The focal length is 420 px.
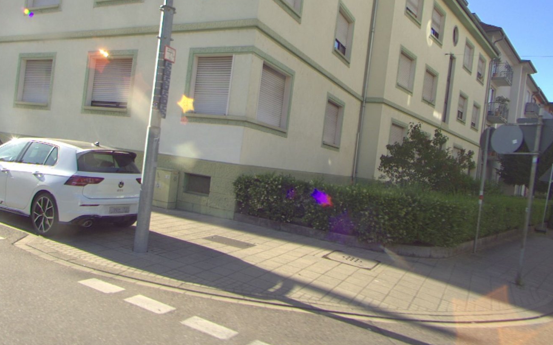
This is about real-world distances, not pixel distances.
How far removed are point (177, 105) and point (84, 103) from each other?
358 cm

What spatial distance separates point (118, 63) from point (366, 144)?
10.7 m

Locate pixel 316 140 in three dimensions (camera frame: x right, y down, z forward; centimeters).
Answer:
(131, -103, 1405)

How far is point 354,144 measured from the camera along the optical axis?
18.1m

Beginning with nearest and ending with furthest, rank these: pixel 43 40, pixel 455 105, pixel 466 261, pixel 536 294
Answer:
pixel 536 294, pixel 466 261, pixel 43 40, pixel 455 105

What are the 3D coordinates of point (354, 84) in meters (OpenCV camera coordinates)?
(3.05, -3.38, 17.03)

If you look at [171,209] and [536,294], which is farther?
[171,209]

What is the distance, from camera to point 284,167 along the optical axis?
39.4 feet

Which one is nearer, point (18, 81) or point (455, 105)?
point (18, 81)

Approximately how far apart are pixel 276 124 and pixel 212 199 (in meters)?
2.95

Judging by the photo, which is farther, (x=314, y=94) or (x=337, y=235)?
(x=314, y=94)

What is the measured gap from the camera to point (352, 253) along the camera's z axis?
808 cm

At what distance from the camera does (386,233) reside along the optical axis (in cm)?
827

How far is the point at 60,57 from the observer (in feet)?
41.6

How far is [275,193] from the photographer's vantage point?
30.0ft

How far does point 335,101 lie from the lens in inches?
598

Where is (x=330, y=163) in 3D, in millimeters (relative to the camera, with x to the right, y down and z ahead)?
(1926, -323, 15506)

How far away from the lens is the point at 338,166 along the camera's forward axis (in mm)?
16398

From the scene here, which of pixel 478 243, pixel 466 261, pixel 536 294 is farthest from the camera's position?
pixel 478 243

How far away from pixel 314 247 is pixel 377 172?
10.8 metres

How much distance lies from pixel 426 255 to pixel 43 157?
23.9ft

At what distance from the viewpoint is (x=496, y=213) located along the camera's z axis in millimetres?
12158

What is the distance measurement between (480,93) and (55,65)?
27445mm
